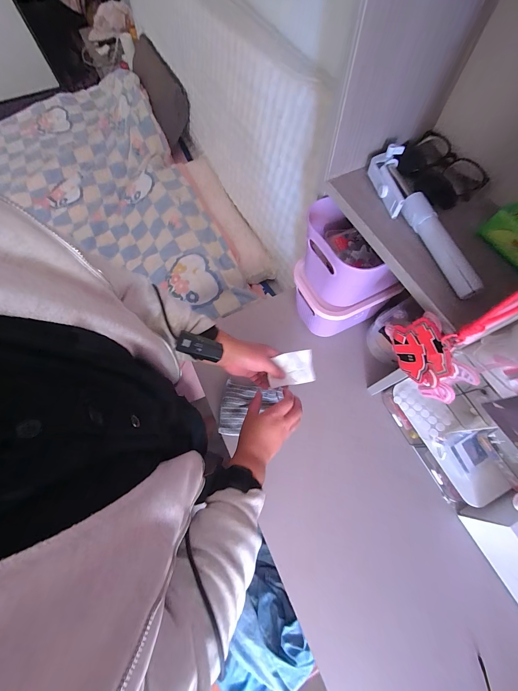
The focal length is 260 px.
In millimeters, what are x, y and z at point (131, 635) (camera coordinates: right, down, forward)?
(-68, 156, 142)

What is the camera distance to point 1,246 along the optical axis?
18.3 cm

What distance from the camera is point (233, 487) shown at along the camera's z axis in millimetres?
373

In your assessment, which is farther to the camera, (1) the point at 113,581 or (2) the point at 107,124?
(2) the point at 107,124

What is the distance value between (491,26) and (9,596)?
0.632 m

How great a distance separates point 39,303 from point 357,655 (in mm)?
662

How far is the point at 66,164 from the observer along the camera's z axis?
1.199 metres

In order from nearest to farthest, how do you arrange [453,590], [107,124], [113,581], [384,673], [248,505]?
[113,581] < [248,505] < [384,673] < [453,590] < [107,124]

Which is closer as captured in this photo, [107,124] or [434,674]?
[434,674]

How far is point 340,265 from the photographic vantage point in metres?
0.399

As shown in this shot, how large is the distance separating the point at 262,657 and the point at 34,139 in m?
2.110

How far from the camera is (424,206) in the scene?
0.357 meters

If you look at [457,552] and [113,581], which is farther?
[457,552]

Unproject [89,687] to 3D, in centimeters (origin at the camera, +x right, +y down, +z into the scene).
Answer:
(-7.5, 15.1, 11.7)

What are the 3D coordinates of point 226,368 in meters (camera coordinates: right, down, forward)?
(-0.057, 0.041, 0.478)

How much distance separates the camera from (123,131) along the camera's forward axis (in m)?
1.176

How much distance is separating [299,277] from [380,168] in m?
0.220

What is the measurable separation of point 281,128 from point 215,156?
0.503 m

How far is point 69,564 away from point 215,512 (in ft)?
0.766

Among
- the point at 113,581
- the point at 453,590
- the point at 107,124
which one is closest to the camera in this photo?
the point at 113,581

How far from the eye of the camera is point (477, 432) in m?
0.464

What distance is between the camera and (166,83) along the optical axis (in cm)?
119.6

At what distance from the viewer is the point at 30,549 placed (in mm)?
132
